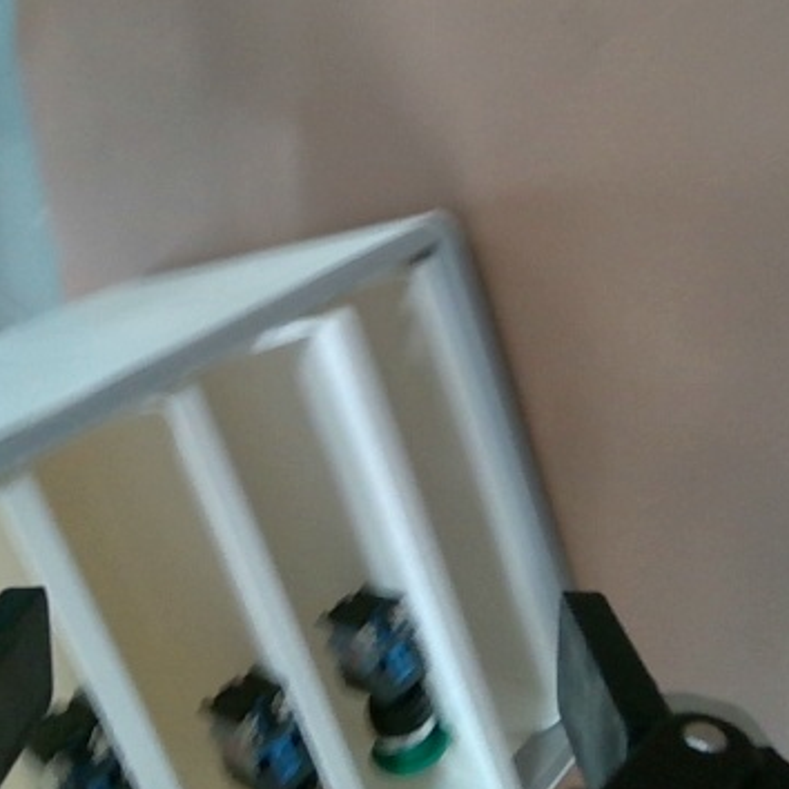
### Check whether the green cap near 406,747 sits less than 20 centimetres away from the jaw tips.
Nope

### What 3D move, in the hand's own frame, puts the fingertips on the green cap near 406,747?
3.2 centimetres right, 15.4 centimetres down, 21.2 centimetres forward

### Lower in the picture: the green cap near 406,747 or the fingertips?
The green cap near 406,747

